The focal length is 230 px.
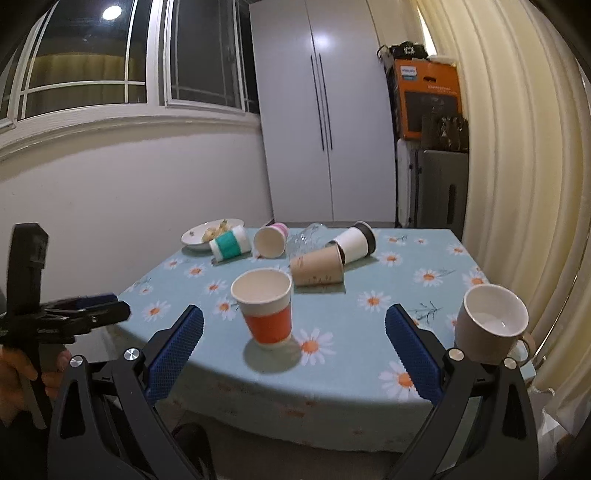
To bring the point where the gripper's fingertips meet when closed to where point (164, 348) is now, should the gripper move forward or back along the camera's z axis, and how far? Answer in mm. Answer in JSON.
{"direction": "back", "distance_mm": 55}

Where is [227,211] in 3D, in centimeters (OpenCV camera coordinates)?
(-39.8, -21.0, 134.6)

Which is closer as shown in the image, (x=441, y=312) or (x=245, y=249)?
(x=441, y=312)

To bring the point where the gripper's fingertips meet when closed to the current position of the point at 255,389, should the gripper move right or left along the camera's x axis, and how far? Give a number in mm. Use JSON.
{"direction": "left", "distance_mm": 47}

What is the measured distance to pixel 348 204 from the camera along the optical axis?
5.621 feet

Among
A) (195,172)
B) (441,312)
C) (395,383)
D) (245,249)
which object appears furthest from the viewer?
(195,172)

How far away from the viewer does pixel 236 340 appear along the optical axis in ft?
0.987

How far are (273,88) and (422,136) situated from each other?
115.8 cm

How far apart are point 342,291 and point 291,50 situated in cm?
183.4

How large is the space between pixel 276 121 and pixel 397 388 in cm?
180.9

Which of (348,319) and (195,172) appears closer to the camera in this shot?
(348,319)

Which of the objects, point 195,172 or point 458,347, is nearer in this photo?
point 458,347

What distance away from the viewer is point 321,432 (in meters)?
0.258

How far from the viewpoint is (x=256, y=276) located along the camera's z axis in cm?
29.6

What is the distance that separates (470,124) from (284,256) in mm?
1230

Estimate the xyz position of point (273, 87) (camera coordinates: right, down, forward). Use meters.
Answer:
(-0.147, -1.241, 1.463)

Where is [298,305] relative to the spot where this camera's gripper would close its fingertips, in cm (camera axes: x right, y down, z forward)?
(0.8, 6.2, 23.5)

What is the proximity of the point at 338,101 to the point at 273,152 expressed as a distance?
65.9cm

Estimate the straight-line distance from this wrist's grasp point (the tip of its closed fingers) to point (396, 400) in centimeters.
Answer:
17.8

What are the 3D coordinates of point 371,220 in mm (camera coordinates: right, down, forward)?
(620, -197, 1715)

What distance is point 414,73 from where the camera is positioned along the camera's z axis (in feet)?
3.028

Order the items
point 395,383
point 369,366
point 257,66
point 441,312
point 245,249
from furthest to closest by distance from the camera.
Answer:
point 257,66, point 245,249, point 441,312, point 369,366, point 395,383

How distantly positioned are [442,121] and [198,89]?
1379 mm

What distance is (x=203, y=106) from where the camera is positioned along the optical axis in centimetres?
100.8

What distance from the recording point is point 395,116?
4.290ft

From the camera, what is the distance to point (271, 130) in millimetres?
1631

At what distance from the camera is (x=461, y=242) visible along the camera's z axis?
1059 mm
